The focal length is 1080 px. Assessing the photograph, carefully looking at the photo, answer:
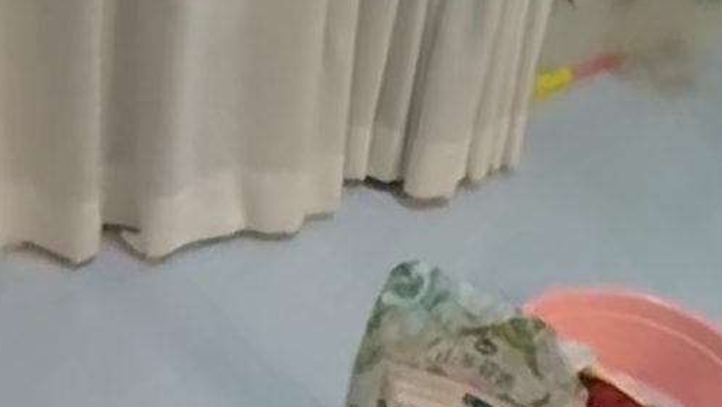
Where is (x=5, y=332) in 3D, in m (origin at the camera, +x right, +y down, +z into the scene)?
(-0.439, 0.160, 1.287)

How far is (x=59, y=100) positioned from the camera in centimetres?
129.7

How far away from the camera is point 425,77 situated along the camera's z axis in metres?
1.577

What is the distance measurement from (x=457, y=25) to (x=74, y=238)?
621mm

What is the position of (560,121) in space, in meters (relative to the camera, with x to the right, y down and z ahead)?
(0.455, -0.189, 2.576)

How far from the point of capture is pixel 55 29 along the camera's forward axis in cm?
126.7

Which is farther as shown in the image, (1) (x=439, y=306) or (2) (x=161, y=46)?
(2) (x=161, y=46)

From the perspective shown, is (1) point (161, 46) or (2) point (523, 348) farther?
(1) point (161, 46)

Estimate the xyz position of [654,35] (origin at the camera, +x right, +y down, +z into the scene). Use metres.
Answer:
(0.582, -0.338, 2.263)

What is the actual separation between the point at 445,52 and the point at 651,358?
50.9cm

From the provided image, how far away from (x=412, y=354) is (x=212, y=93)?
1.638ft

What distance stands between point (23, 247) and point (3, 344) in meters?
0.129

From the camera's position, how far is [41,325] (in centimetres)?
130.2

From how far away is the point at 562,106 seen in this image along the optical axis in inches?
102.13

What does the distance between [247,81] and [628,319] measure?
564mm

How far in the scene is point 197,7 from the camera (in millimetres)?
1349

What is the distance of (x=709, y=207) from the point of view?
8.258ft

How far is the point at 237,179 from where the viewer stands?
4.776 ft

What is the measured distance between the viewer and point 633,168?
2564 mm

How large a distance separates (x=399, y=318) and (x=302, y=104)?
48.9 centimetres
